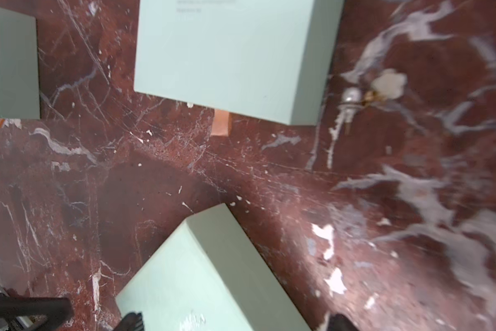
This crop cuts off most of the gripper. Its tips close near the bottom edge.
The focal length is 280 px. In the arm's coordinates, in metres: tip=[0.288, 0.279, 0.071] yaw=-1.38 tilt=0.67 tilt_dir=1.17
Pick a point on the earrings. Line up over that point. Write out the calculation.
Earrings: pixel (375, 88)
Spot straight below the gripper: (301, 256)
Error right in the image ≈ 0.031 m
Error up in the image ≈ 0.078 m
Image right, in the arm's axes = (cos(yaw), sin(yaw)) = (cos(-1.38), sin(-1.38)) = (0.190, -0.982)
Image up, in the arm's axes = (-sin(yaw), cos(yaw)) = (0.982, 0.190)
Move = error right × image right + error up × image up = 0.031 × (0.190, -0.982) + 0.078 × (0.982, 0.190) = (0.082, -0.016) m
Goal = tip + move = (0.288, 0.279) + (0.082, -0.016) = (0.370, 0.263) m
Distance to move = √(0.082² + (-0.016)²) = 0.084 m
Already lined up (within 0.02 m)? 0.084 ≥ 0.02, so no
